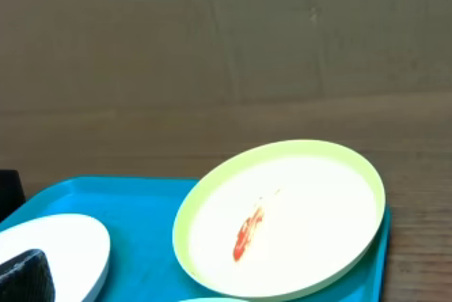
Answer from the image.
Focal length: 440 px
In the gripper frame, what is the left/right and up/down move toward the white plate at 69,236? left: 7.5 inches, down: 8.7 inches
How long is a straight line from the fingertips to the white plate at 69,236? 15.7 inches
